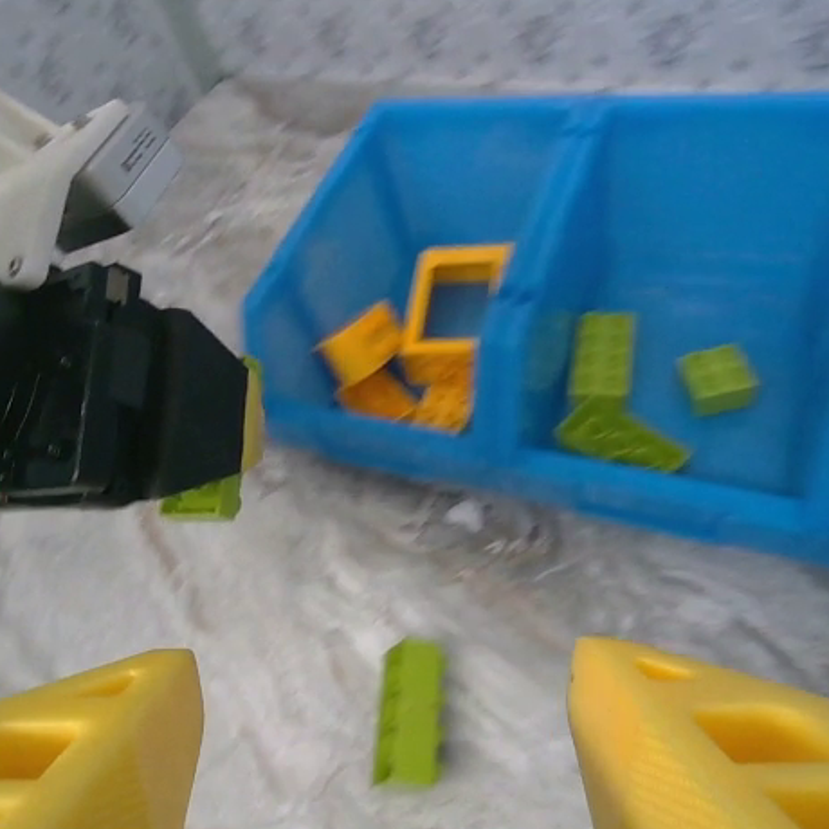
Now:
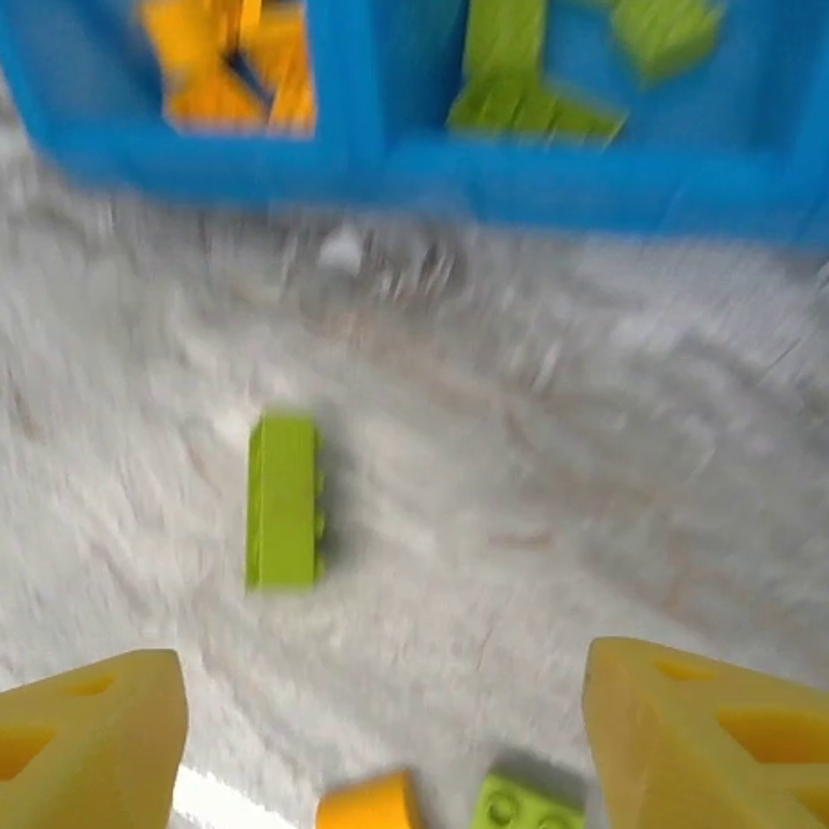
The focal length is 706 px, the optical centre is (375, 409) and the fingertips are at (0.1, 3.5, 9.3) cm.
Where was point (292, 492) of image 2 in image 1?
[423, 705]
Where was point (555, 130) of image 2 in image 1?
[637, 454]
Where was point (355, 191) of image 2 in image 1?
[485, 479]
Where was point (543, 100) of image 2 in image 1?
[627, 430]
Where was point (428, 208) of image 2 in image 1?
[537, 495]
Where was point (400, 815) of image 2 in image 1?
out of view
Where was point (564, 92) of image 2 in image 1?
[643, 427]
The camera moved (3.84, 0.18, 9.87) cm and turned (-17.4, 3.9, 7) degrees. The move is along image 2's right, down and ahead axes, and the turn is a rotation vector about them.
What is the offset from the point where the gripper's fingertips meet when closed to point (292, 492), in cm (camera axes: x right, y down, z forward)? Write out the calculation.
In image 1: (423, 705)
Lens distortion: small
Corrected for the turn = (423, 705) rotated by (17.4, -3.9, -7) degrees = (393, 470)
Parallax in x = 393 - 292 = 101 px
Pixels from centre = 393 - 375 = 18 px
Depth = (focal length * move right - pixels from centre * move ahead) / parallax = (706 * 3.84 - 18 * 9.87) / 101 = (2711.04 - 177.66) / 101 = 2533.38 / 101 = 25.1 cm
Right of the camera = (x - centre x) * depth / focal length = (292 - 375) * 25.1 / 706 = -3.0 cm
Down from the camera = (y - centre y) * depth / focal length = (492 - 409) * 25.1 / 706 = 3.0 cm
From the fingertips = (right, down, depth) - fingertips = (-3.0, 3.0, 25.1) - (0.1, 3.5, 9.3) = (-3.1, -0.5, 15.8) cm
Between the fingers? no
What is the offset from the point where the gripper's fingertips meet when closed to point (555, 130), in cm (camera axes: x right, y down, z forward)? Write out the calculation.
In image 1: (637, 454)
Lens distortion: small
Corrected for the turn = (637, 454) rotated by (17.4, -3.9, -7) degrees = (581, 208)
Parallax in y = 208 - 130 = 78 px
Pixels from centre = 208 - 409 = -201 px
Depth = (focal length * move down - pixels from centre * move ahead) / parallax = (706 * 0.18 - (-201) * 9.87) / 78 = (127.08 - (-1983.87)) / 78 = 2110.95 / 78 = 27.1 cm
Right of the camera = (x - centre x) * depth / focal length = (555 - 375) * 27.1 / 706 = 6.9 cm
Down from the camera = (y - centre y) * depth / focal length = (130 - 409) * 27.1 / 706 = -10.7 cm
From the fingertips = (right, down, depth) - fingertips = (6.9, -10.7, 27.1) - (0.1, 3.5, 9.3) = (6.8, -14.2, 17.8) cm
Between the fingers? no
